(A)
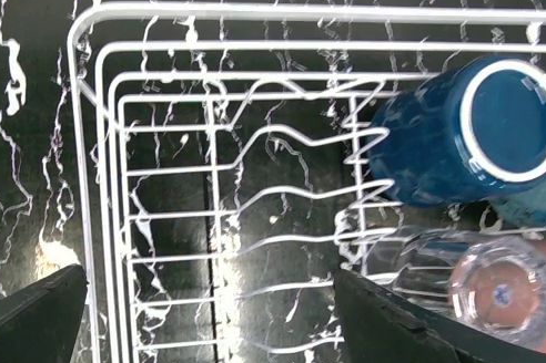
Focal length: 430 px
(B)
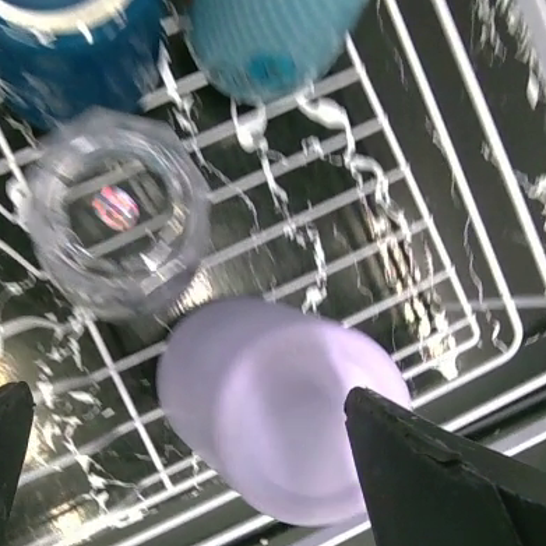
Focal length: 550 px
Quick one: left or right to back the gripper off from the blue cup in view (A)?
left
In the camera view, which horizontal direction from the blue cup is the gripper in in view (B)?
right
